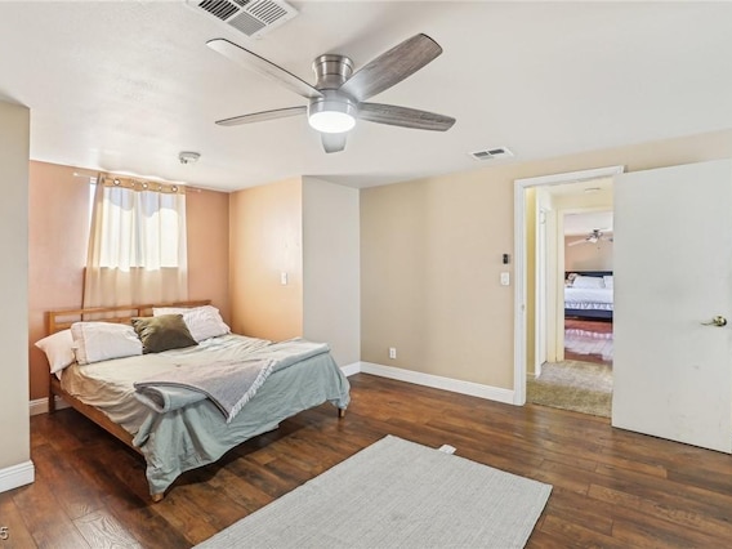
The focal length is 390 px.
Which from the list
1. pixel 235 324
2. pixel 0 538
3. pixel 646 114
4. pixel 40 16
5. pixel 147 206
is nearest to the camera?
pixel 40 16

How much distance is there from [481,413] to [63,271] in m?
4.34

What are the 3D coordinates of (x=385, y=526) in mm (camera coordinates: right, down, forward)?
(101, 1327, 2048)

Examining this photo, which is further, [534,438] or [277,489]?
[534,438]

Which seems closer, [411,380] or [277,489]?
[277,489]

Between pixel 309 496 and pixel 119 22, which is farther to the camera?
pixel 309 496

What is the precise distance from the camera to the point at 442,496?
2.33 meters

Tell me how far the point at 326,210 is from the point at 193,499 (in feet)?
10.7

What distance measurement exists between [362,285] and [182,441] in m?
3.16

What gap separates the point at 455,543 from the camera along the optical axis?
1.94 m

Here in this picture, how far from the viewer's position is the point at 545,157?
376cm

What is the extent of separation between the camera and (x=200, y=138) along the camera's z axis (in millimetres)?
3012

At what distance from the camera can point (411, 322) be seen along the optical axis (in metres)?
4.76

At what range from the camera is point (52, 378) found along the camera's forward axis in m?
3.55

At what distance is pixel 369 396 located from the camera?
4.18 m

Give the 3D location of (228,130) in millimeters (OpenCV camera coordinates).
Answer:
(-1039, -1082, 2873)

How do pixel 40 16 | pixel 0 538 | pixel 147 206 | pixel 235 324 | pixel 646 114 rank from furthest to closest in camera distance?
pixel 235 324
pixel 147 206
pixel 646 114
pixel 0 538
pixel 40 16

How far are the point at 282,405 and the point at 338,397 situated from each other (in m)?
0.63

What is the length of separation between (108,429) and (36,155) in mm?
2537

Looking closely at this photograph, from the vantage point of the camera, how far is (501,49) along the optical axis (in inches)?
74.4

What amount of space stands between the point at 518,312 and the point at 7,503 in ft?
13.6

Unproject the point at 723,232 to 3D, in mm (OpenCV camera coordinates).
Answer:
(2628, -309, 2988)

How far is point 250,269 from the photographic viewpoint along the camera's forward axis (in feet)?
16.3
